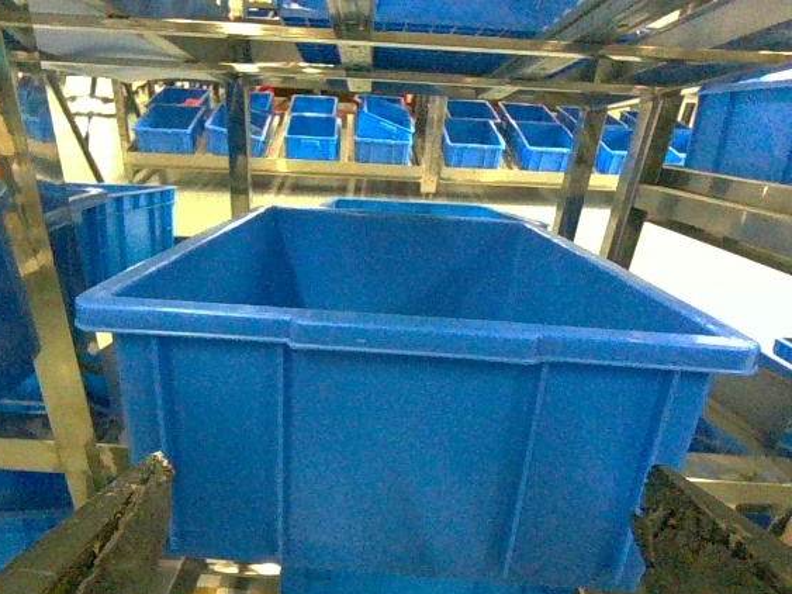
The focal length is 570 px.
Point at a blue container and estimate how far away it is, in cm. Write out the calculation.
Pixel: (352, 379)
Edge pixels: (120, 373), (699, 412)
Size in pixels = √((699 − 120)² + (412 − 373)²) = 580 px
True size ≈ 30.7 cm
Distance from the camera = focal length × true size ÷ size in pixels = 570 × 30.7 ÷ 580 = 30.2 cm
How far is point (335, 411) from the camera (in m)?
0.30
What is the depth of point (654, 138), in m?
0.97
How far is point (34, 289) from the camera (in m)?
0.42
